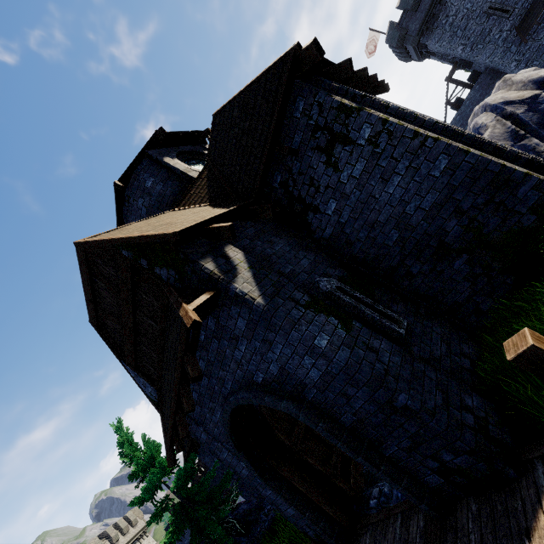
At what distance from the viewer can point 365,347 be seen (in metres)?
4.31

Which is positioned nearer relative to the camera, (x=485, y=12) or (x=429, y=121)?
(x=429, y=121)

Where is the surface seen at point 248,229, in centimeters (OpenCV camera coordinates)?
(-56, -103, 650)

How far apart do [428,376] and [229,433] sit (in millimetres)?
4692

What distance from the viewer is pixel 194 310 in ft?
13.7

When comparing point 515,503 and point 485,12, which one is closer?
point 515,503

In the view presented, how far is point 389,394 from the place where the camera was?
3.85m

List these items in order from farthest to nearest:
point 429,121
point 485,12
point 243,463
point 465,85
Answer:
point 465,85, point 485,12, point 243,463, point 429,121

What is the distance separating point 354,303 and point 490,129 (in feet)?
30.3

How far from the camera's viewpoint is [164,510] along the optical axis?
13.6m

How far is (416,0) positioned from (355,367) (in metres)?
37.2

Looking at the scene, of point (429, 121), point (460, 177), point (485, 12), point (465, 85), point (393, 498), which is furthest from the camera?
point (465, 85)

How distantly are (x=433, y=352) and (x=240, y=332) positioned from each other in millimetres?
3561

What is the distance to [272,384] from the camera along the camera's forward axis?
17.1 ft

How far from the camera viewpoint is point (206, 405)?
697 cm

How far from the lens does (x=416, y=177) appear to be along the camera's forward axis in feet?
17.0

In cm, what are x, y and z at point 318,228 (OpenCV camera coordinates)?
(113, -107, 662)

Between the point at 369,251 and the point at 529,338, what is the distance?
3.44 meters

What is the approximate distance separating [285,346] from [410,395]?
193 cm

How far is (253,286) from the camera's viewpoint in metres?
4.67

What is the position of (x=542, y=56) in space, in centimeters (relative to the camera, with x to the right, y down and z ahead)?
(2411, -1919, 2422)

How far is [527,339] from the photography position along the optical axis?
123 inches

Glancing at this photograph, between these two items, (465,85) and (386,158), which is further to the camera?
(465,85)
